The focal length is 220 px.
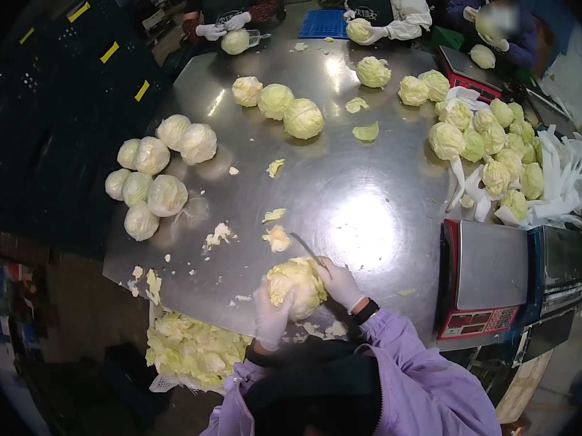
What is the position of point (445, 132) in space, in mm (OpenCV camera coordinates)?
(446, -248, 499)

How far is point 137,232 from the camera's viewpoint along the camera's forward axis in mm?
602

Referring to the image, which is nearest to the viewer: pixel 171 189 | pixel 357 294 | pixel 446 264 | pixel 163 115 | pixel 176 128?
pixel 357 294

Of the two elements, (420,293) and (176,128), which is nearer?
(420,293)

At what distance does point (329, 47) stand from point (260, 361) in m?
1.22

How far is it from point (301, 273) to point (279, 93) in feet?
1.75

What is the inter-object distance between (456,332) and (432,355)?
0.721 feet

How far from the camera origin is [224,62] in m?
0.91

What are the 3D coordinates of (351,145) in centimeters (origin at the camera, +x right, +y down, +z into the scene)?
(19.0, -22.9, 65.8)

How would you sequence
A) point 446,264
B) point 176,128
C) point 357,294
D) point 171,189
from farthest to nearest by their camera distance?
point 176,128, point 171,189, point 446,264, point 357,294

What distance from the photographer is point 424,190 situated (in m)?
0.58

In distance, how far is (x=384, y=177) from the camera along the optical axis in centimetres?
61.1

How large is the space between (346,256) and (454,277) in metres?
0.29

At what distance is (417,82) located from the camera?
587 mm

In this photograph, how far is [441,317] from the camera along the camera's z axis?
17.19 inches

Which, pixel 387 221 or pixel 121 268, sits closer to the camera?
pixel 387 221

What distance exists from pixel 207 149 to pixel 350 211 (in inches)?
19.27

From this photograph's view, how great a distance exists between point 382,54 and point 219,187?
100.9cm

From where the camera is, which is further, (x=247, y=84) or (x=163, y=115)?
(x=163, y=115)

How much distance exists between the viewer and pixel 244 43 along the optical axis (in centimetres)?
81.6

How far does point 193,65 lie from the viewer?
3.247 feet

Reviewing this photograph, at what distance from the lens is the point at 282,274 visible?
0.47 m

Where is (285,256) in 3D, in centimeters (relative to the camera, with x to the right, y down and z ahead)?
(-1.5, 10.3, 59.4)
